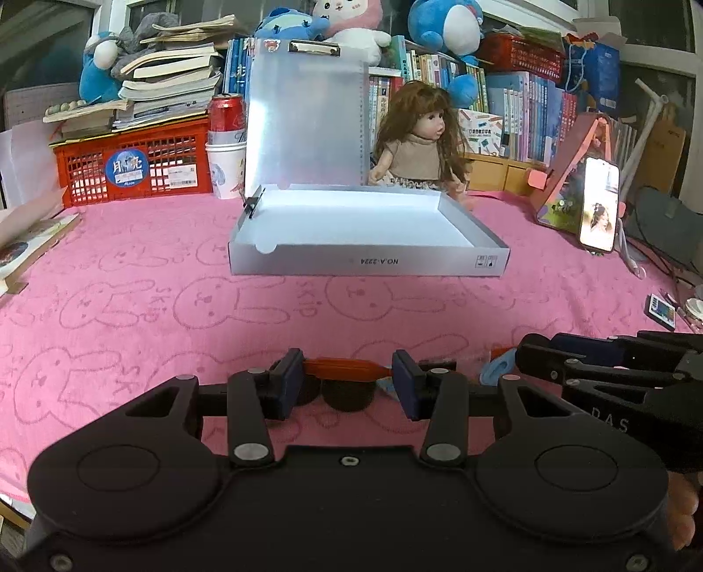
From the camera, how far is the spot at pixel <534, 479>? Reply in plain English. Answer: The spot at pixel <534, 479> sits 4.6 cm from the camera.
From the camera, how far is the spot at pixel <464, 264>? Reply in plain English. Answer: The spot at pixel <464, 264> sits 33.3 cm from the camera.
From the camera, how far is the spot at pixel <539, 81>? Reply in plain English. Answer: The spot at pixel <539, 81> sits 59.9 cm from the camera.
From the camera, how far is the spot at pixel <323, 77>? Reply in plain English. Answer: The spot at pixel <323, 77> sits 53.1 cm from the camera.
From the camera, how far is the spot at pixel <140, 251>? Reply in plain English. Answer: The spot at pixel <140, 251> sits 34.3 cm from the camera.
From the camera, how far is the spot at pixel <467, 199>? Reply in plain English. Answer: The spot at pixel <467, 199> sits 55.2 cm from the camera.
